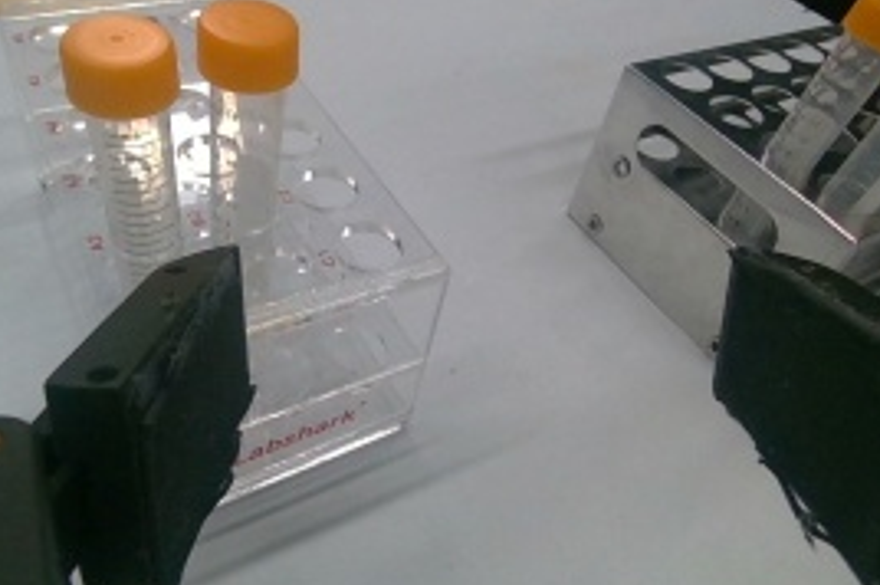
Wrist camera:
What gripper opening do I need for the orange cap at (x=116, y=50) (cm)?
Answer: For the orange cap at (x=116, y=50), the width is 2.1 centimetres.
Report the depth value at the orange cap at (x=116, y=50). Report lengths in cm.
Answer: Seen from the camera, the orange cap at (x=116, y=50) lies at a depth of 13.0 centimetres.
